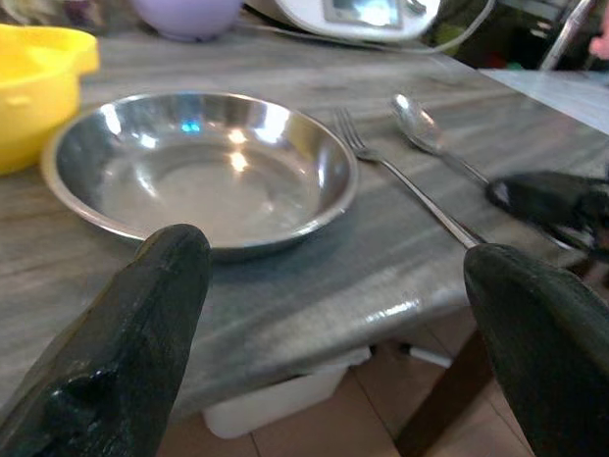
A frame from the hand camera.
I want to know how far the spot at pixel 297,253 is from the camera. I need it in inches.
8.2 in from the camera.
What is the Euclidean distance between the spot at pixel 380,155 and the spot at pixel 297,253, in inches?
Somewhere around 5.3 in.
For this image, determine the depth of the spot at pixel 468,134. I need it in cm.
It's roughly 38.0 cm from the lens.
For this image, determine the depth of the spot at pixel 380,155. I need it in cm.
That's 30.5 cm.
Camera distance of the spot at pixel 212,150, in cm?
About 26.0 cm from the camera.
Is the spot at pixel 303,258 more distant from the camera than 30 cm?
no
